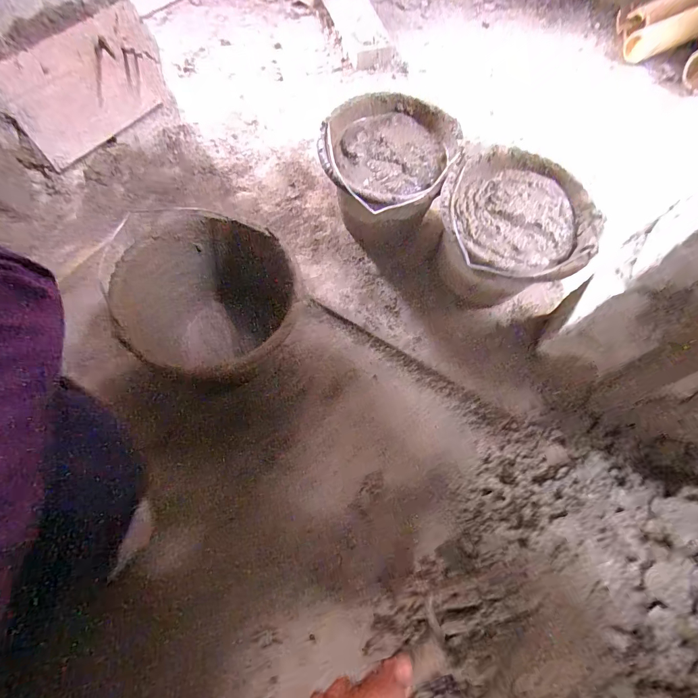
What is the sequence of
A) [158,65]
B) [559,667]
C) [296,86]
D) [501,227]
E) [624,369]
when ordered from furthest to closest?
[296,86] > [158,65] > [501,227] > [624,369] > [559,667]

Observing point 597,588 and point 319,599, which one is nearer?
point 597,588

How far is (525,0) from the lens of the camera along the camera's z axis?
100.8 centimetres

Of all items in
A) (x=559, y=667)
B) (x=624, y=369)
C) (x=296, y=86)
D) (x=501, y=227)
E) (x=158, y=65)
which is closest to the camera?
(x=559, y=667)

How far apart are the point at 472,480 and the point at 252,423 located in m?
0.34

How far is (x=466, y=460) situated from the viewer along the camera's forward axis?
57.9 cm

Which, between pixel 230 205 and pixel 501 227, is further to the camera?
pixel 230 205

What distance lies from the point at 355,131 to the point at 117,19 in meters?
0.39

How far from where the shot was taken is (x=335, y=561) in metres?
0.53

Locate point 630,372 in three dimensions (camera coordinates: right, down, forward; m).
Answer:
(0.371, 0.031, 0.500)

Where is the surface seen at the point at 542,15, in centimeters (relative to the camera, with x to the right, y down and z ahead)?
(51.1, -88.1, 100.5)

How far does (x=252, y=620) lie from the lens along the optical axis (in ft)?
1.59

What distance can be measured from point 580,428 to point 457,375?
197 millimetres

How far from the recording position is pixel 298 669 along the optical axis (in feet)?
1.52

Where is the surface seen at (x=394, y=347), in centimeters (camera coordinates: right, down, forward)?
(7.7, -0.3, 64.3)

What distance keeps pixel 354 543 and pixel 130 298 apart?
0.48m

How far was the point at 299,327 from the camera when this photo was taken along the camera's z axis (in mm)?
646

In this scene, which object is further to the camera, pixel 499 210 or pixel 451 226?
pixel 499 210

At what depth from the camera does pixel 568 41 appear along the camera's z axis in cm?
97.4

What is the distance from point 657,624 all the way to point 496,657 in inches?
6.88

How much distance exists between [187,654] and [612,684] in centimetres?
47.1

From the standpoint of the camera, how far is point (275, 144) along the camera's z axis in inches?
31.78

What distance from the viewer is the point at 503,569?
499mm
